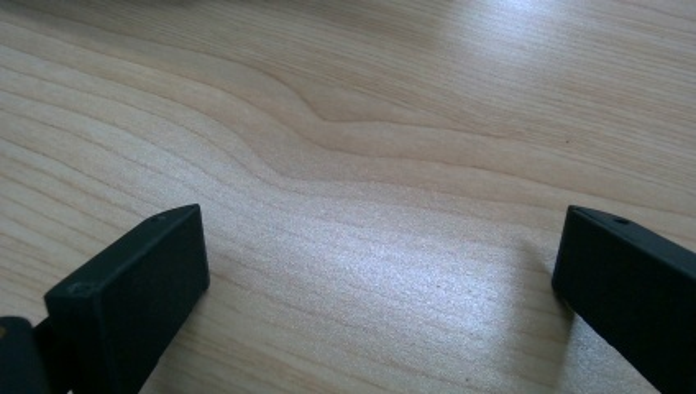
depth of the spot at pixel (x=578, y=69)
roughly 17.6 centimetres
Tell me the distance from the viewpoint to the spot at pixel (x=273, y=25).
roughly 18.9 centimetres
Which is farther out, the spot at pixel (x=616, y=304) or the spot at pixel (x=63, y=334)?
the spot at pixel (x=616, y=304)
